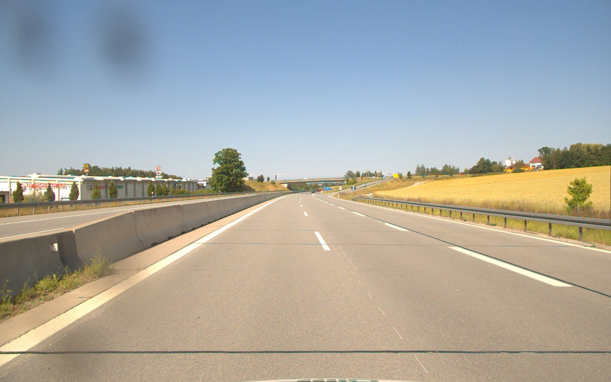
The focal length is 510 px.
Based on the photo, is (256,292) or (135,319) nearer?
(135,319)

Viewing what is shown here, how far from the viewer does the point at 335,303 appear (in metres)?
6.99

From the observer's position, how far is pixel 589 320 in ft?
20.3

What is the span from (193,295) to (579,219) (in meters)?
14.4

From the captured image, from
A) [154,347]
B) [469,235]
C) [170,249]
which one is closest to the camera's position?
[154,347]

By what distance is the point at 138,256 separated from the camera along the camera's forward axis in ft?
40.1

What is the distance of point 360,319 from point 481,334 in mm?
1390

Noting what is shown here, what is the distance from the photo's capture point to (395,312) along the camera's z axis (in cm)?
650

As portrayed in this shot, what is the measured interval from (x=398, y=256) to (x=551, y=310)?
5.48 metres

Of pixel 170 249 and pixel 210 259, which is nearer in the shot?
pixel 210 259

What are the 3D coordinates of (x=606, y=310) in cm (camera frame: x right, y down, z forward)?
(394, 155, 683)

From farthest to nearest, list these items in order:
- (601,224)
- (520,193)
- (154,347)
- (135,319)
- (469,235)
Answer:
(520,193) > (469,235) > (601,224) > (135,319) > (154,347)

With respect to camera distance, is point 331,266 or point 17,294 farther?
point 331,266

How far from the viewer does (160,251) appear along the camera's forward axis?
43.3 feet

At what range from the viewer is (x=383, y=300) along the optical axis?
730 centimetres

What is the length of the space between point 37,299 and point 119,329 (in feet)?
8.06

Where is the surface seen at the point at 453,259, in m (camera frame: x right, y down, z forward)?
(3.25, 1.55, 11.65)

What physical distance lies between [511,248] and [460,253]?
82.6 inches

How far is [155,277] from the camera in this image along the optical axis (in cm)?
904

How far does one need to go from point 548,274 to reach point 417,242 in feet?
19.5

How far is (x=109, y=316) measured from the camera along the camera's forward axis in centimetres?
621

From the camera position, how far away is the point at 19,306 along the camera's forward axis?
22.4 ft

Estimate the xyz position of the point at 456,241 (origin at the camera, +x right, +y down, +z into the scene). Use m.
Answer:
(4.56, 1.59, 16.02)
